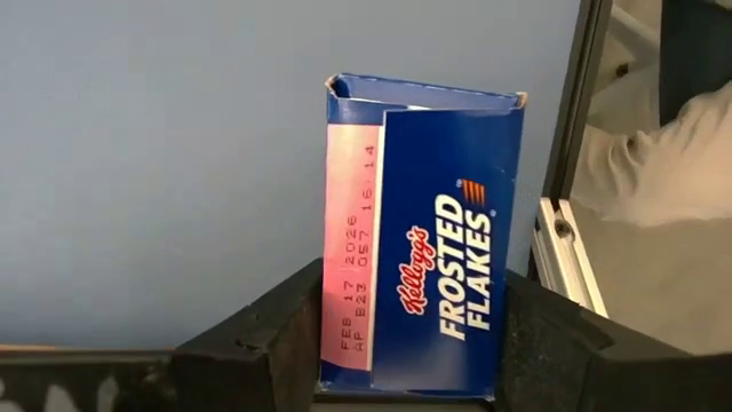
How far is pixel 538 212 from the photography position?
7.86 inches

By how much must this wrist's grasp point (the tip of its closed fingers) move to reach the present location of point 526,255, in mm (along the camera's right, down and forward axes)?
(77, 7, 95)

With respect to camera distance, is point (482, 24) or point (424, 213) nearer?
point (424, 213)

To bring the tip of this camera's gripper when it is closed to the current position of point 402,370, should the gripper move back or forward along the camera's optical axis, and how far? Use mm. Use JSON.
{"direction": "back", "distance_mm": 28}

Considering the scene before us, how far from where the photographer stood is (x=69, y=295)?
18.4 cm

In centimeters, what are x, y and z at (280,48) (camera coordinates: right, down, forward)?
(-4.2, -7.6, 17.3)

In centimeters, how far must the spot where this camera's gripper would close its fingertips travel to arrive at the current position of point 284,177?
9.8

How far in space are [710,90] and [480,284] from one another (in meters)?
0.678

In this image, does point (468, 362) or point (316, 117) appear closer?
point (468, 362)

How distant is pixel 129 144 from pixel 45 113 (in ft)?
0.123

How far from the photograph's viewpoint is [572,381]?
0.210 feet

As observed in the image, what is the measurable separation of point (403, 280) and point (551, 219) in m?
0.144

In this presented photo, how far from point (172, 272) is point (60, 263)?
53mm

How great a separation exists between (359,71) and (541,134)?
3.97 inches

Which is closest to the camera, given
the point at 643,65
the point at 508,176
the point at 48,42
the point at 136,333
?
the point at 508,176

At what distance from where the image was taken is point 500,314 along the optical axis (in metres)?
0.080

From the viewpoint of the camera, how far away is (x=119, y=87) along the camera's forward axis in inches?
6.63

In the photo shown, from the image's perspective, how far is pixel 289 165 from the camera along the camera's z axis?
0.184m

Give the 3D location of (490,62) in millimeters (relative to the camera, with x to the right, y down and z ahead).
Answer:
(61, -74, 185)

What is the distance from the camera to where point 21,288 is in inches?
7.10

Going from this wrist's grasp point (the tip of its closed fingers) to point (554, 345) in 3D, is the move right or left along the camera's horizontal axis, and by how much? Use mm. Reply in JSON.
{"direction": "right", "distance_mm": 25}

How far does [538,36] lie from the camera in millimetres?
185

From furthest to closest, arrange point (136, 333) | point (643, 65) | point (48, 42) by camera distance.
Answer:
point (643, 65), point (136, 333), point (48, 42)

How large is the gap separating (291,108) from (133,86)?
72mm

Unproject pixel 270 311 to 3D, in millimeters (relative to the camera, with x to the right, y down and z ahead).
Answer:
(-19, 20, 72)

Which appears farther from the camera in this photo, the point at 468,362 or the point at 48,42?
the point at 48,42

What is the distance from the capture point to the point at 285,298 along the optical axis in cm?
7.8
